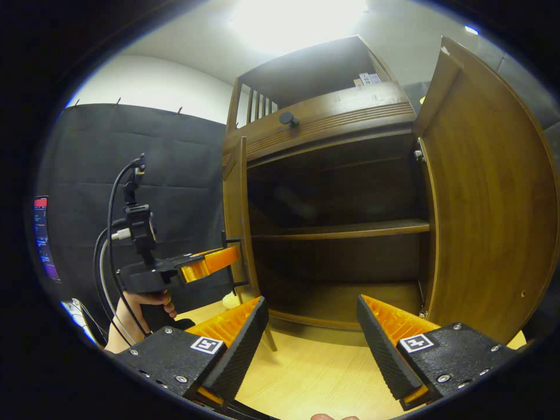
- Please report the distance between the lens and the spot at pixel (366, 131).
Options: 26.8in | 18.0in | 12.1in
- 12.1in
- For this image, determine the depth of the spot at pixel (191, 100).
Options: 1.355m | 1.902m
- 1.355m
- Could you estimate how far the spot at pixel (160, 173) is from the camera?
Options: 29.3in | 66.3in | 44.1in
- 44.1in
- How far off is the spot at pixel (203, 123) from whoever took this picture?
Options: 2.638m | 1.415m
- 1.415m
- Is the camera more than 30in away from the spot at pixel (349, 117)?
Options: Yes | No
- No
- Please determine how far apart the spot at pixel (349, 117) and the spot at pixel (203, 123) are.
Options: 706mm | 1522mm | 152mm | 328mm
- 1522mm
